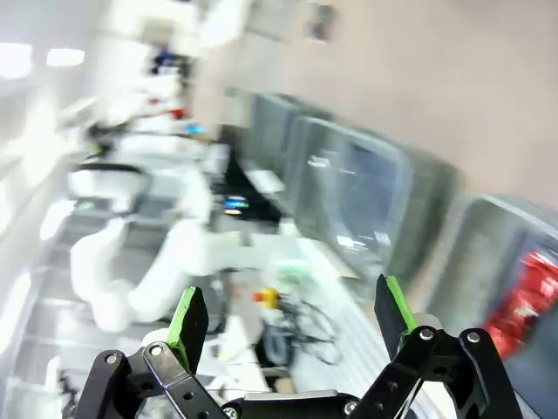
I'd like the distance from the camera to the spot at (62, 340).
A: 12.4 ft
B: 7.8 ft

B

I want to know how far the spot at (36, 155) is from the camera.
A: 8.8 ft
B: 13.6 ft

A

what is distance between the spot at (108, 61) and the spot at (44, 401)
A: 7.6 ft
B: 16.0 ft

B

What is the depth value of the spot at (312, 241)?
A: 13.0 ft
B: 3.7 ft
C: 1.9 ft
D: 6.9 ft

C

